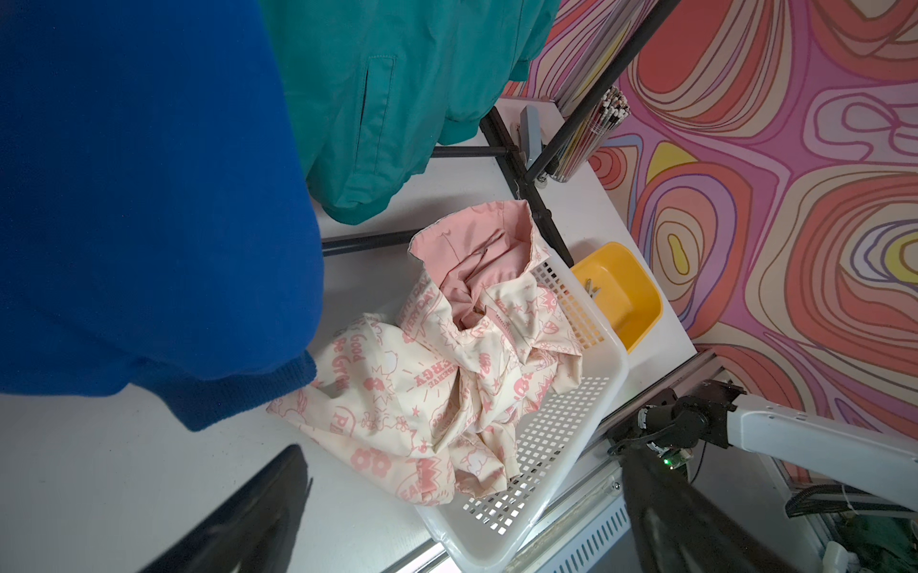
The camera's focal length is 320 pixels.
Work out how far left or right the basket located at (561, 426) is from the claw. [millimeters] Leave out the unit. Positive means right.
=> +134
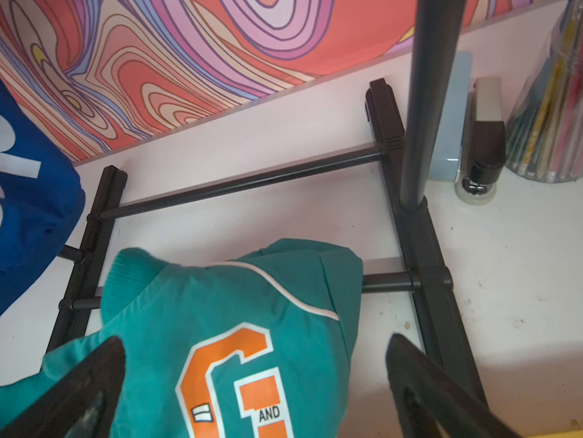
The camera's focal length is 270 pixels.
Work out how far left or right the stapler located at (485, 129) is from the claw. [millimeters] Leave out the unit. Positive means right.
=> +250
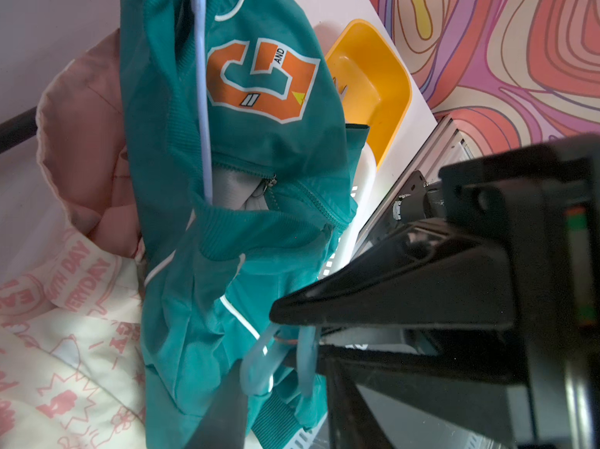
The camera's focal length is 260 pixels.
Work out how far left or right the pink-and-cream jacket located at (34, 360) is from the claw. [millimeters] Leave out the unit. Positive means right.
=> -140
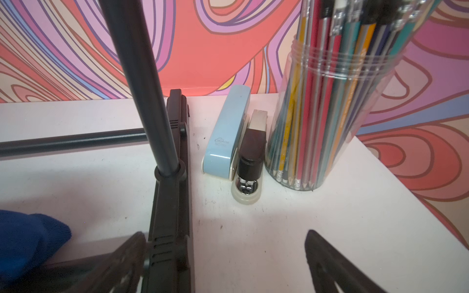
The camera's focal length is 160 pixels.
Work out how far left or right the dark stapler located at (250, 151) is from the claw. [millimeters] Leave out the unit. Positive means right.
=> +26
